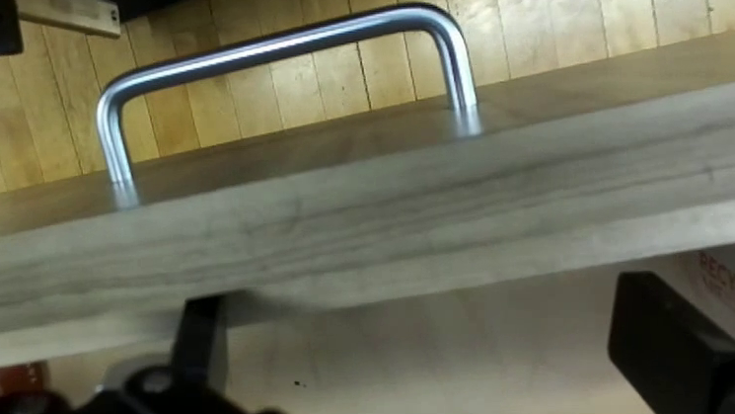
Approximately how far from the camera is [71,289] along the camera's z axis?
139 millimetres

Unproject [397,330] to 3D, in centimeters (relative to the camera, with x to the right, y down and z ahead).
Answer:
(1.0, 4.3, 25.1)

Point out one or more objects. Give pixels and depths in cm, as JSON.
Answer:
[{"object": "metal handle", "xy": [279, 47], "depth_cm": 20.2}]

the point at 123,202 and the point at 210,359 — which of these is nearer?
the point at 210,359

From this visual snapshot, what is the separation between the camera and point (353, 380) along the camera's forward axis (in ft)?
0.84

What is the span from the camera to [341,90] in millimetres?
924

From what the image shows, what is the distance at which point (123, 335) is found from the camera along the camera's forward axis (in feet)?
0.47

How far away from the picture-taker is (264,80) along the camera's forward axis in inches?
36.42

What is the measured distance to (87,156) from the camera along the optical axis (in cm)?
95.3

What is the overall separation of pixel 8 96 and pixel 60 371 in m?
0.81

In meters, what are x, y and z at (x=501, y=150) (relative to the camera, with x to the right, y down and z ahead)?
(0.023, -0.010, 0.130)

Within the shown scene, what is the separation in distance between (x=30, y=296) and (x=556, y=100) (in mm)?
118

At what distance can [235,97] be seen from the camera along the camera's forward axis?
0.93 metres

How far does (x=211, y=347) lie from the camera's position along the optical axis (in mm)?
121

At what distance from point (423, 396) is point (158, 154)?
76.6 cm

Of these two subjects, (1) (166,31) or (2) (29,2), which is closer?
(2) (29,2)

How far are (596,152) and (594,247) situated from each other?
0.060ft

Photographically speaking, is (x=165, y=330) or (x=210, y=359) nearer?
(x=210, y=359)
